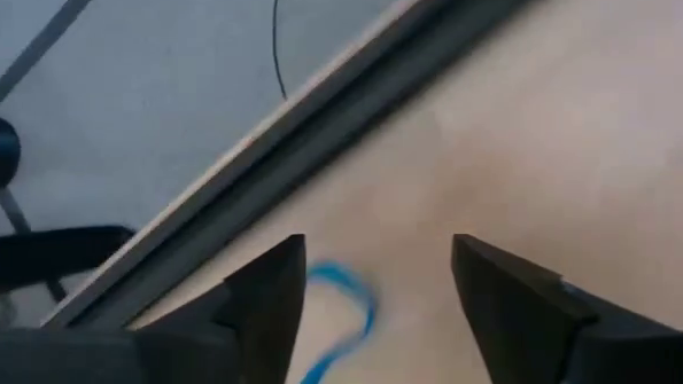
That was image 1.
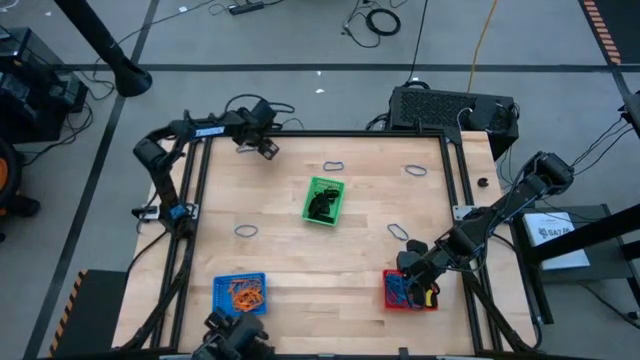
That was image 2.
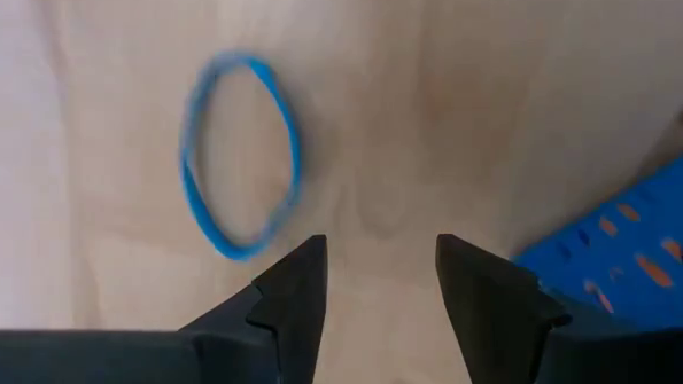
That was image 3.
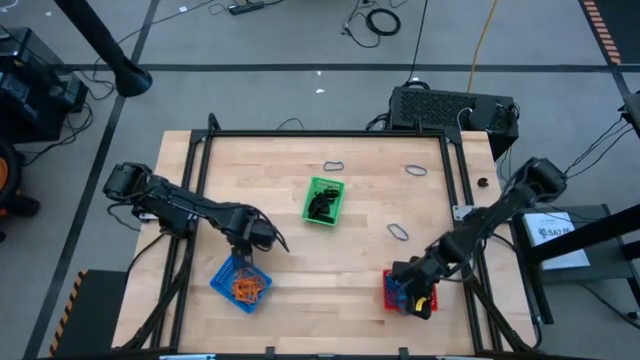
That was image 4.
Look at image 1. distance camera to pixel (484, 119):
11.8 cm
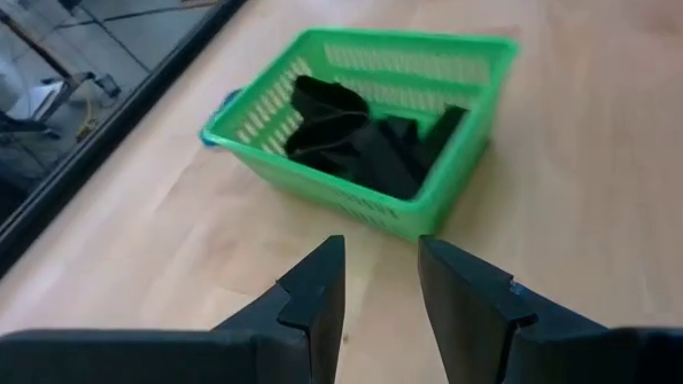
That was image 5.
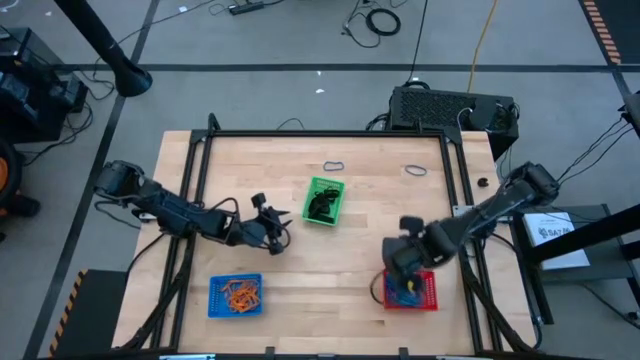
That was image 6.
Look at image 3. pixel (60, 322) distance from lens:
17.5 cm
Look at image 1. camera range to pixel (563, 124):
11.2 cm
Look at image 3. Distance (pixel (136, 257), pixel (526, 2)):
16.2 cm
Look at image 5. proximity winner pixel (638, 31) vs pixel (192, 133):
pixel (638, 31)
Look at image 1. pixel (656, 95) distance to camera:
10.5 cm
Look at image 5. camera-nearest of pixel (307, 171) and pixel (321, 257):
pixel (321, 257)
